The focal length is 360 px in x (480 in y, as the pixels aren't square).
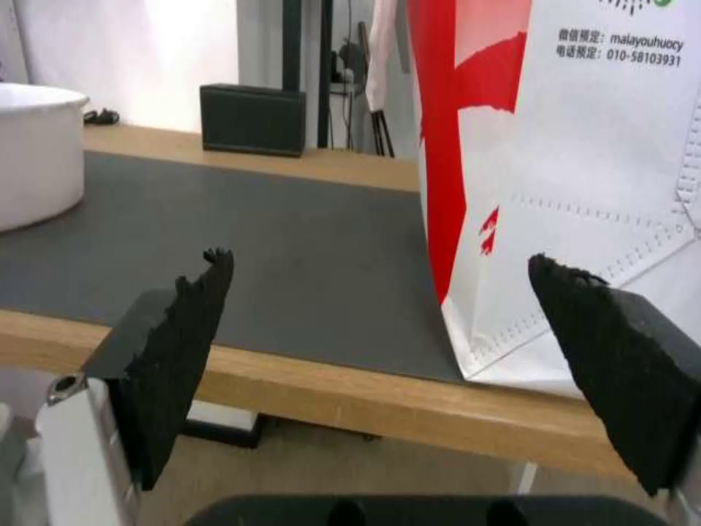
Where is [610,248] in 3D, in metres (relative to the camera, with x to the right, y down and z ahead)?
(0.146, -0.006, 0.199)

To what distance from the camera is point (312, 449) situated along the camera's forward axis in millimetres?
1271

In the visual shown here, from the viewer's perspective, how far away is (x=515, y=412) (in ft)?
0.773

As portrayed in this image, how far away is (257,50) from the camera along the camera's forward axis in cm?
93.9

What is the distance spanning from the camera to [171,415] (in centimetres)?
9.0

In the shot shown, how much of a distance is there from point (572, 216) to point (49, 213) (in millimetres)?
515

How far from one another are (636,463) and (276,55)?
1156 millimetres

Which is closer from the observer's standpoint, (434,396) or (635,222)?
(635,222)

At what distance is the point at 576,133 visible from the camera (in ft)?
0.616

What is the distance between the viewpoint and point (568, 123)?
0.188 m

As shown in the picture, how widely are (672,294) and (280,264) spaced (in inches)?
12.61

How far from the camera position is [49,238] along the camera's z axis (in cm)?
38.4

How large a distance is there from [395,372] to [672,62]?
202 millimetres

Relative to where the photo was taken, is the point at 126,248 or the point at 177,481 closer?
the point at 126,248

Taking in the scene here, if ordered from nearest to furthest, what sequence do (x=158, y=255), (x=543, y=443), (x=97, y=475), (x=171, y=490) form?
(x=97, y=475)
(x=543, y=443)
(x=158, y=255)
(x=171, y=490)

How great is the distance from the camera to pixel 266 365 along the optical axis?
0.856 feet

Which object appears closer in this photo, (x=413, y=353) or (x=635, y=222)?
(x=635, y=222)

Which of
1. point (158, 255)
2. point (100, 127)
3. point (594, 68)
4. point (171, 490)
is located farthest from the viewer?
point (171, 490)

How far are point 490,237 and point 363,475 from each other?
1142mm

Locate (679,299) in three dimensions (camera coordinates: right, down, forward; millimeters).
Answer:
(186, 15, 200)

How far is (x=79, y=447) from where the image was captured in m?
0.064

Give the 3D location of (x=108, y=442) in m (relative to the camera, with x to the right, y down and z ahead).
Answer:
(-0.048, 0.026, 0.069)

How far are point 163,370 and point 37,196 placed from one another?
1.369 ft
